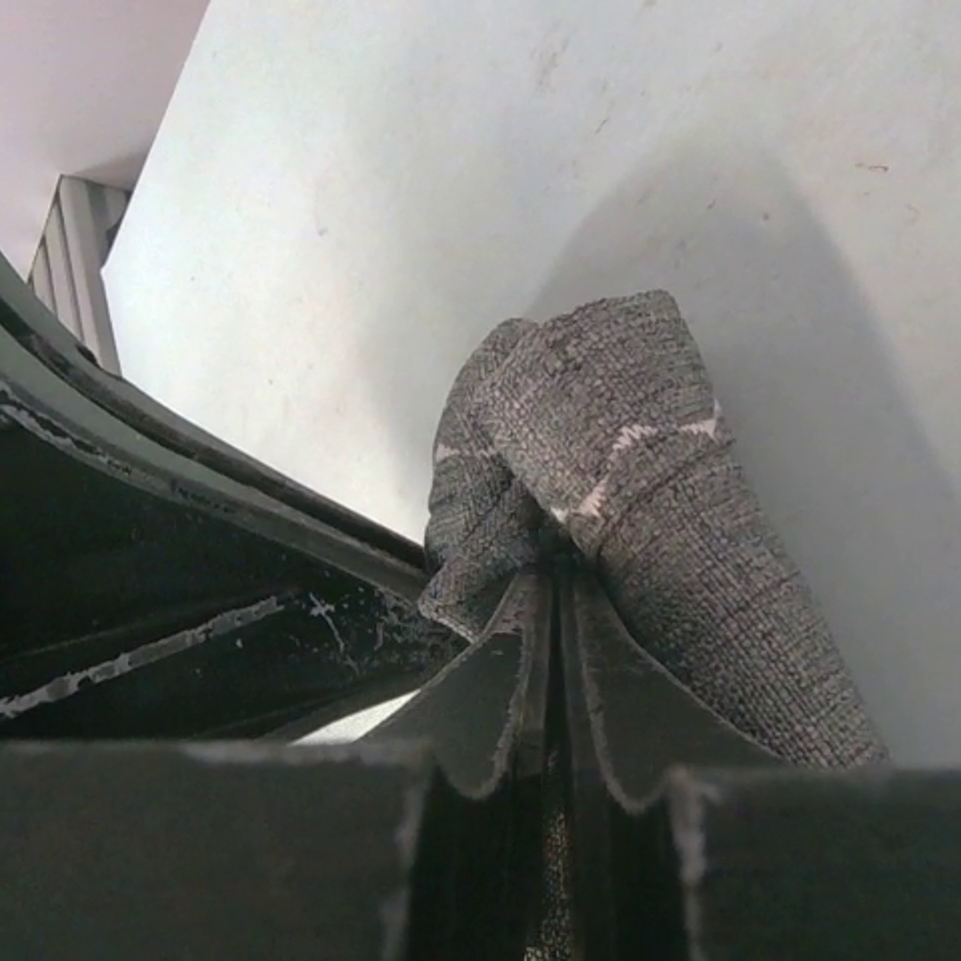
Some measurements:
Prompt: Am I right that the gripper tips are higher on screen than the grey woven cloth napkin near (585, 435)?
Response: no

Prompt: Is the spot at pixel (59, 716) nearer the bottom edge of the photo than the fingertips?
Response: yes

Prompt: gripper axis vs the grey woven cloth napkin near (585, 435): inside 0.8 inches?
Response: no

